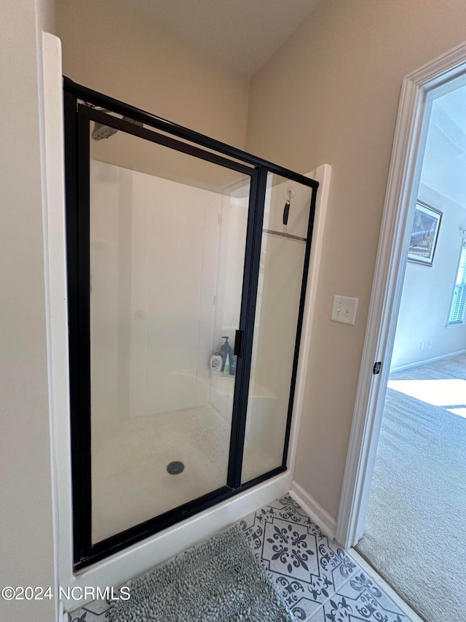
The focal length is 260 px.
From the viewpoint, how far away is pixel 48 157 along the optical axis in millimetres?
730

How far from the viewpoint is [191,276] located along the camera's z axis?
203 cm

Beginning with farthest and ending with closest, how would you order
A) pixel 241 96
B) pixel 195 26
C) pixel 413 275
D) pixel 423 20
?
pixel 413 275
pixel 241 96
pixel 195 26
pixel 423 20

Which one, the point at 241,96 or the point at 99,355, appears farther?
the point at 241,96

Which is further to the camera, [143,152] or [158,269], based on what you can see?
[158,269]

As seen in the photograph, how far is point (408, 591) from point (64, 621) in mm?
1388

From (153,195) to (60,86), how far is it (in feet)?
3.86

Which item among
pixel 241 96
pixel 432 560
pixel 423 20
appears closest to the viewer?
pixel 423 20

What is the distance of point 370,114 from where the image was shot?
1161 millimetres

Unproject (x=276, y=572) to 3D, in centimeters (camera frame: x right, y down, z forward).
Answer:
(19, 116, 114)

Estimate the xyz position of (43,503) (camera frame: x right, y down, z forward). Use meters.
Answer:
(-0.54, 0.55, 0.74)

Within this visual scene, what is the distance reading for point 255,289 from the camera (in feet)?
4.34

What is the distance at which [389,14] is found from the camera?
3.54ft

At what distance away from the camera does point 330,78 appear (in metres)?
1.34

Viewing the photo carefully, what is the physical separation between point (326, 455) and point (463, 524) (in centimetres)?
94

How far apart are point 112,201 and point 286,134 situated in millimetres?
1186

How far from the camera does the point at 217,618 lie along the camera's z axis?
962 millimetres

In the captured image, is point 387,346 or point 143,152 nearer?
point 387,346

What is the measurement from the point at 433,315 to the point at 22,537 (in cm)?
504

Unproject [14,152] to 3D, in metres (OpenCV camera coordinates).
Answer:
(-0.51, -0.37, 0.60)

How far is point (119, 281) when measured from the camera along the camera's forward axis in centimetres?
171

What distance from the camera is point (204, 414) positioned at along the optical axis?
6.53 feet

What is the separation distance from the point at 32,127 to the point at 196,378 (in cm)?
190
